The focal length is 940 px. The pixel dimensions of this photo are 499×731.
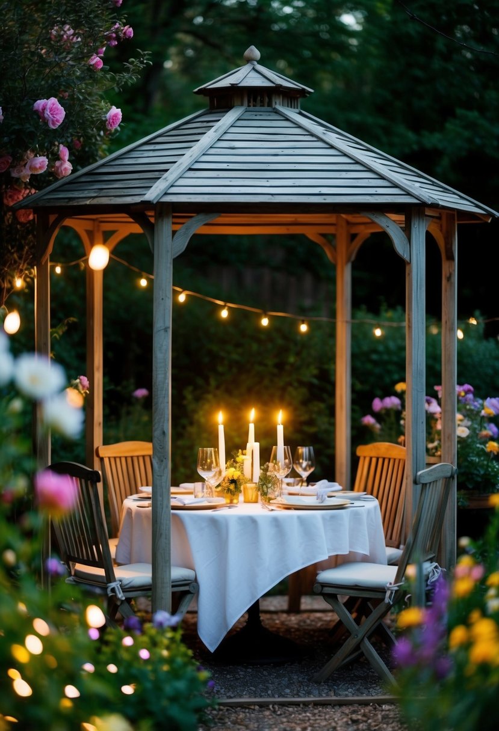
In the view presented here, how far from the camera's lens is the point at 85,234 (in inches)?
273

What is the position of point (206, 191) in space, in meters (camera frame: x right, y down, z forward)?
(-0.24, -0.98, 5.30)

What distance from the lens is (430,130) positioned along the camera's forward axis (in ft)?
37.0

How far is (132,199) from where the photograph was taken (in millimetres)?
5398

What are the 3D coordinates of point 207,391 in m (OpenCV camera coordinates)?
(-0.42, 0.26, 9.48)

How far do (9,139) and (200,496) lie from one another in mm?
2516

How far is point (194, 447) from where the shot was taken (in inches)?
351

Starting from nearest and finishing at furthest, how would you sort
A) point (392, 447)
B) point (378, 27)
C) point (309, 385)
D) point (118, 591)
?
point (118, 591) < point (392, 447) < point (309, 385) < point (378, 27)

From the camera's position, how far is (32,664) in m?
2.96

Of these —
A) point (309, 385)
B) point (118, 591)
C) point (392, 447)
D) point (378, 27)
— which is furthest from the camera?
point (378, 27)

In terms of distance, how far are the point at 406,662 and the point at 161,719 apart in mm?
991

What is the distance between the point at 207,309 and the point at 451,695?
713cm

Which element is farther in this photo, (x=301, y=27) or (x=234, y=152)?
(x=301, y=27)

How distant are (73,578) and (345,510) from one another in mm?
1653

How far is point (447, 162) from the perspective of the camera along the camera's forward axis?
10516mm

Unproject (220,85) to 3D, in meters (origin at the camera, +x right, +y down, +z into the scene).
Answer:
(-0.19, -1.84, 6.21)

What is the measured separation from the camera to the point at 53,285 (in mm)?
9664

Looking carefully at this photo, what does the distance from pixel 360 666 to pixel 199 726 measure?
1521 millimetres

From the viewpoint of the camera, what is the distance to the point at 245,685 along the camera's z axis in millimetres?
5539

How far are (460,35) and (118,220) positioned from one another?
494 centimetres

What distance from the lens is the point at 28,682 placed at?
317 centimetres

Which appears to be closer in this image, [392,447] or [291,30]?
[392,447]

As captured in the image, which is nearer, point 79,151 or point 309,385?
point 79,151
